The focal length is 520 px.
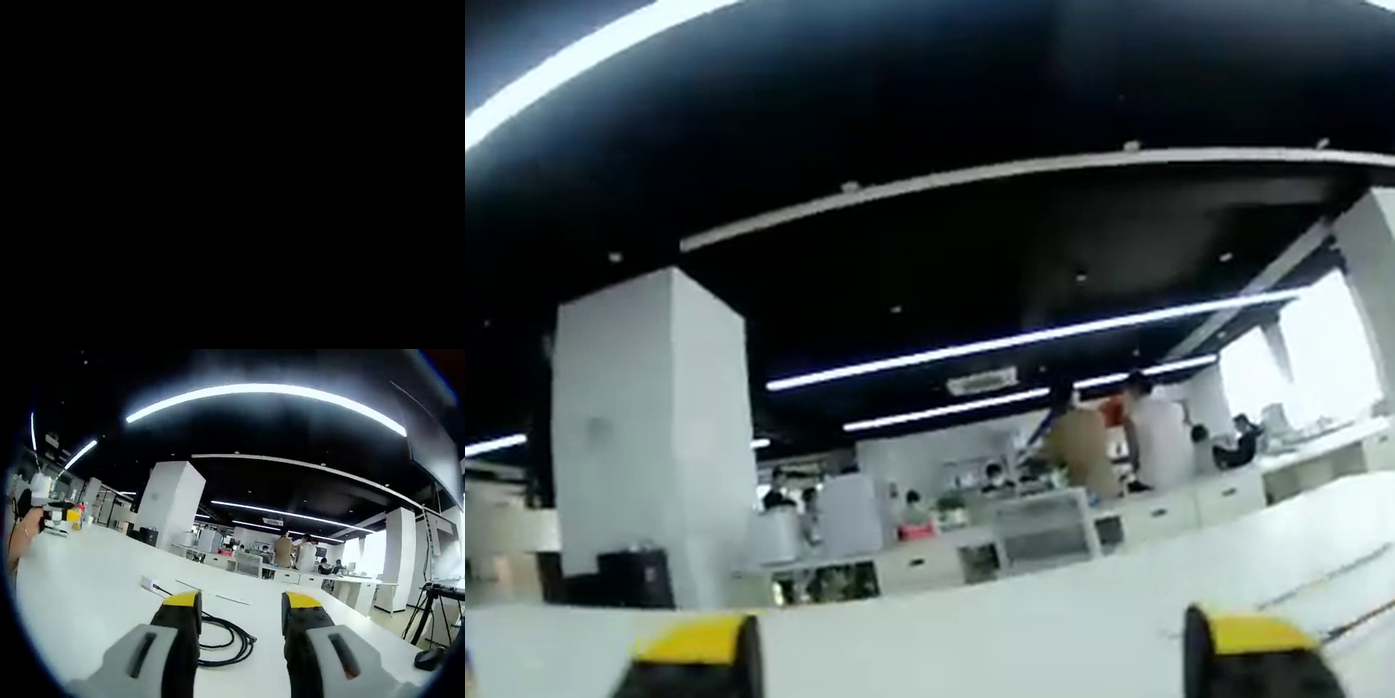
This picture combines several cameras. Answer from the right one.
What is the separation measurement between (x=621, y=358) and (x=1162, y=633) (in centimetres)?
321.6

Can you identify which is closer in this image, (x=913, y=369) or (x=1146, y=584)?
(x=1146, y=584)

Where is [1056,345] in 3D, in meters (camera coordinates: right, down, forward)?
(1.295, -0.044, 5.171)

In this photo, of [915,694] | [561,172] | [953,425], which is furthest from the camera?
[953,425]

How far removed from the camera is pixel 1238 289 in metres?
5.14

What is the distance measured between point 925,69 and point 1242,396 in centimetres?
491.2

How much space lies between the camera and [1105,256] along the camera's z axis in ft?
13.67

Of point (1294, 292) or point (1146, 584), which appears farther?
point (1294, 292)

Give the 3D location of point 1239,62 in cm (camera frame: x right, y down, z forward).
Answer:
(179.4, -175.1, 230.6)

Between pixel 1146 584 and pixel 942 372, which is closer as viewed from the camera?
pixel 1146 584

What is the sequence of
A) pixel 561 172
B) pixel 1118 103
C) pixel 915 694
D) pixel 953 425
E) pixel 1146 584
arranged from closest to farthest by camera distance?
pixel 915 694 → pixel 1146 584 → pixel 561 172 → pixel 1118 103 → pixel 953 425

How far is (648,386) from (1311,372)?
6876 millimetres

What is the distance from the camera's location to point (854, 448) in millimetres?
4837

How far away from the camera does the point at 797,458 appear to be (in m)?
4.88

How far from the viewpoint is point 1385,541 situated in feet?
1.39

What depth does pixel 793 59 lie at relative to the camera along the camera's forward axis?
2.11 m

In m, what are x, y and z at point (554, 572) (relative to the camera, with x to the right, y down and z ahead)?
(-2.489, 1.388, 2.454)

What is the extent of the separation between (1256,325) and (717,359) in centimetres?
577.4

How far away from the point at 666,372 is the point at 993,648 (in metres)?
2.74

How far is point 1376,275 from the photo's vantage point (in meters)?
3.24

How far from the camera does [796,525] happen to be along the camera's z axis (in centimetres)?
260.4

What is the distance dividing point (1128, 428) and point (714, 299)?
308.9 centimetres

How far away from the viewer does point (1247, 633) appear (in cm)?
7.4
